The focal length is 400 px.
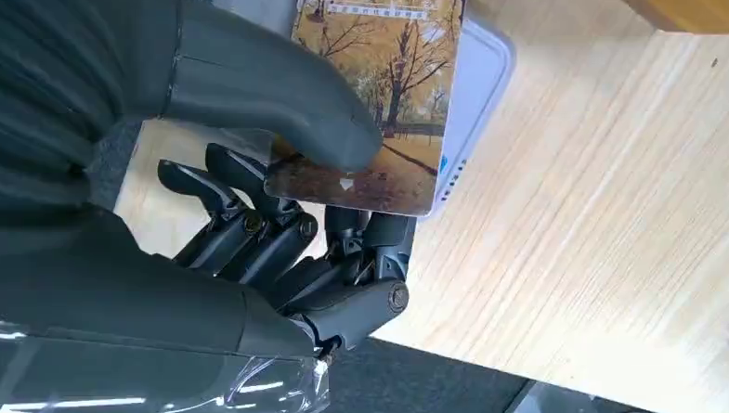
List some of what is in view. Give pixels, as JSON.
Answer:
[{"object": "card", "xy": [377, 92]}]

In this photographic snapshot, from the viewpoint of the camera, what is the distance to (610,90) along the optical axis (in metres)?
0.190

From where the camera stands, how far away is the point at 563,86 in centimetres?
18.3

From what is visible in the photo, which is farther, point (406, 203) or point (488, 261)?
point (488, 261)

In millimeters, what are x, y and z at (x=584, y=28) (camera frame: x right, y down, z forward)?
(97, -79, 174)

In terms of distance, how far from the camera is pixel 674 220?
236 millimetres

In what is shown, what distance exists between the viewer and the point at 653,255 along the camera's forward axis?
24.4 centimetres

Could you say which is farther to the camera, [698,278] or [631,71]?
[698,278]

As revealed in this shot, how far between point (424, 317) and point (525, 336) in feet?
0.243

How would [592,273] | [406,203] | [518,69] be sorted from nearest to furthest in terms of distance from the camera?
1. [406,203]
2. [518,69]
3. [592,273]

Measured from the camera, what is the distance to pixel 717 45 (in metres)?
0.194

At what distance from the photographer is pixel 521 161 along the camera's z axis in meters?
0.194

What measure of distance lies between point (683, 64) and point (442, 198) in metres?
0.138

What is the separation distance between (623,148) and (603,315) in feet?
0.378

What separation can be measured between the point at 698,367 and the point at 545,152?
0.253 meters

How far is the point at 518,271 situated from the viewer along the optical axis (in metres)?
0.223

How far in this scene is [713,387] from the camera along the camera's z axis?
1.045 feet

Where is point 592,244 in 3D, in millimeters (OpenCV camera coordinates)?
(131, 22, 228)
